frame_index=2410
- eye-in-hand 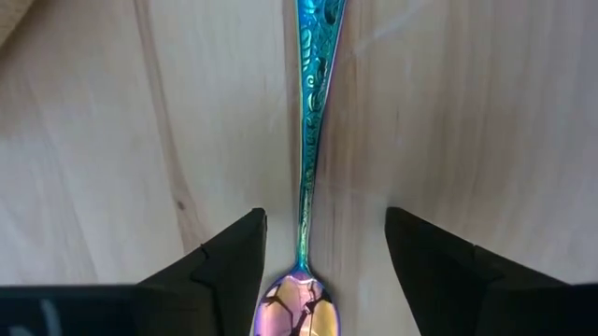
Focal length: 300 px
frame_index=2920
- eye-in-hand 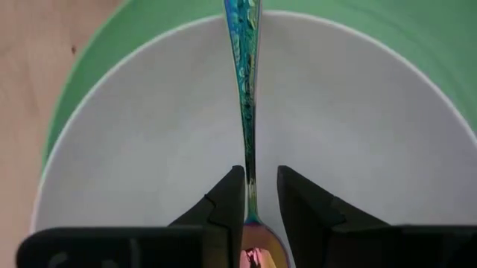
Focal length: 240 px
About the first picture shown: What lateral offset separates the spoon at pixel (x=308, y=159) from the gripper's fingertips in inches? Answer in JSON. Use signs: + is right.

{"right_in": -0.3}

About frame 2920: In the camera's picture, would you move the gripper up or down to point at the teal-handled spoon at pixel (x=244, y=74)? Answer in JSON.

{"result": "up"}

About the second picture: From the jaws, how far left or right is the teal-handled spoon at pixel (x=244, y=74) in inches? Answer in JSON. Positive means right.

{"right_in": -0.3}

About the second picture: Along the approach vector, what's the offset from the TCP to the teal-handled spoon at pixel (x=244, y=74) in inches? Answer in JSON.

{"result_in": 0.4}

